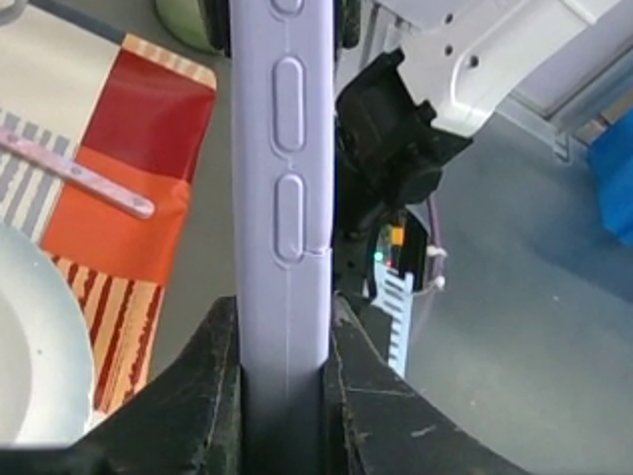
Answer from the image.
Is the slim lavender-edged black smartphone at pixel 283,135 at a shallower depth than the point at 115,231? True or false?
True
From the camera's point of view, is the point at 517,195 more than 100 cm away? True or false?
False
